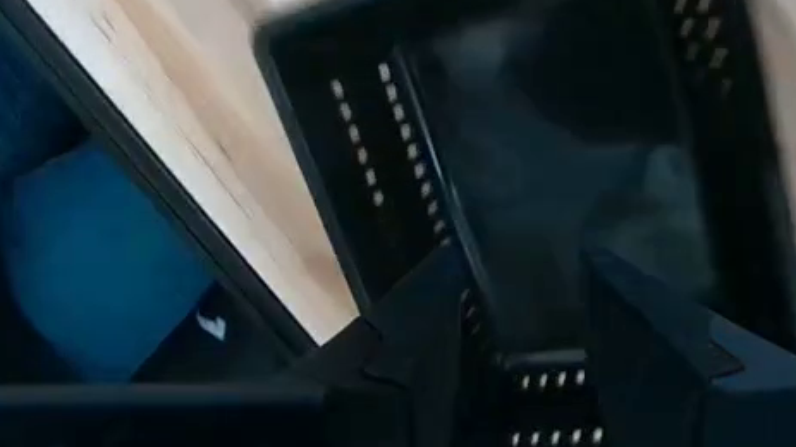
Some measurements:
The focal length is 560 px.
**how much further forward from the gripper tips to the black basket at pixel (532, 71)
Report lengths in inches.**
about 3.8 in

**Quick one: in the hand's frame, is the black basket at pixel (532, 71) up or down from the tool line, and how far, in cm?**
2.1 cm up

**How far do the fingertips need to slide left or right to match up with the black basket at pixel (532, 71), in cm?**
1.2 cm to the right

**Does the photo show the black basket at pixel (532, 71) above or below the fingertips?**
above

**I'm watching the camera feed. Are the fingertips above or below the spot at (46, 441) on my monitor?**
above

